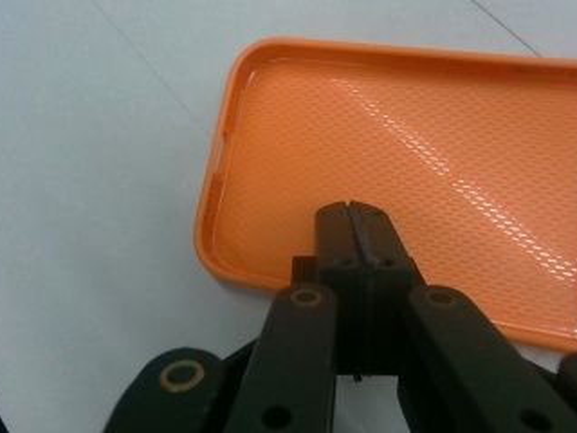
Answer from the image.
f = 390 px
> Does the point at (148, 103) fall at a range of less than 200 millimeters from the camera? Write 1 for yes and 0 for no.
1
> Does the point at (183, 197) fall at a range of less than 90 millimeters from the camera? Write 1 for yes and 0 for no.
0
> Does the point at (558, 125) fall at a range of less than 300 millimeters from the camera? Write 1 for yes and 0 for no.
1
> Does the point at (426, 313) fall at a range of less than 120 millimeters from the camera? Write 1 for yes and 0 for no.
1
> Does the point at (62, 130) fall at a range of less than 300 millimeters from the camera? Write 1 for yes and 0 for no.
1
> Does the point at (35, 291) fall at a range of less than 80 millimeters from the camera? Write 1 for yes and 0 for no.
0
